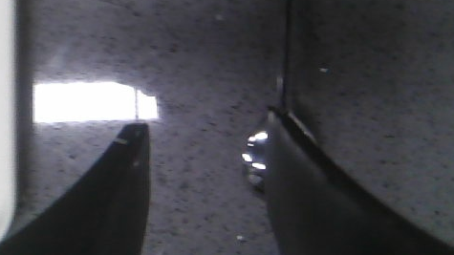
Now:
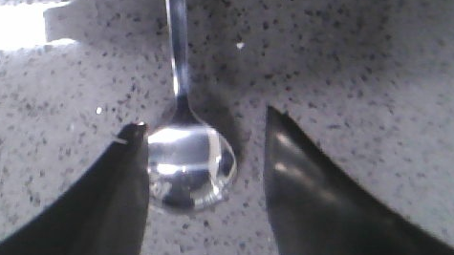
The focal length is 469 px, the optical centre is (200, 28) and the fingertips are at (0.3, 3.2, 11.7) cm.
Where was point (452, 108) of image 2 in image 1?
out of view
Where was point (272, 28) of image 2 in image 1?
[348, 58]
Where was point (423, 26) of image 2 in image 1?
out of view
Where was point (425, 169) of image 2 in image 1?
out of view
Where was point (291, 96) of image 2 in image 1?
[359, 111]
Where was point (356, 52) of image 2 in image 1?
[407, 79]
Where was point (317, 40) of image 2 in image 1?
[380, 69]
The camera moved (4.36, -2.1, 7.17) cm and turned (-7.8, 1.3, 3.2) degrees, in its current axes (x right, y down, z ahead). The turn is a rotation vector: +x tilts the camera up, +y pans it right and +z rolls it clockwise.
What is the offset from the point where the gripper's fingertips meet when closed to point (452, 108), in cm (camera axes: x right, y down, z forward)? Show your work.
In image 1: out of view, so can't triangulate
Depth by eye ≈ 17.9 cm
Right of the camera = (x - centre x) × depth / focal length = (452 - 200) × 17.9 / 469 = 9.6 cm
Down from the camera = (y - centre y) × depth / focal length = (108 - 28) × 17.9 / 469 = 3.1 cm
Offset = (right, down, depth) - fingertips = (9.6, 3.1, 17.9) - (0.3, 3.2, 11.7) = (9.3, -0.1, 6.2) cm
Would closing now pinch that exact spot? no
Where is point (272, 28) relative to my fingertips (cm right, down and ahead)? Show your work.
In image 1: (348, 58)
Lens distortion: small
With the camera's turn undone = (348, 58) rotated by (7.8, -1.3, -3.2) degrees = (336, -14)
Shift in x = 336 - 272 = 64 px
Pixels from centre = 336 - 200 = 136 px
Depth = (focal length × move right - pixels from centre × move ahead) / shift = (469 × 4.36 - 136 × 7.17) / 64 = (2044.84 - 975.12) / 64 = 1069.72 / 64 = 16.7 cm
Right of the camera = (x - centre x) × depth / focal length = (272 - 200) × 16.7 / 469 = 2.6 cm
Down from the camera = (y - centre y) × depth / focal length = (28 - 28) × 16.7 / 469 = 0.0 cm
Offset = (right, down, depth) - fingertips = (2.6, 0.0, 16.7) - (0.3, 3.2, 11.7) = (2.3, -3.2, 5.0) cm
Would closing now pinch that exact spot? no
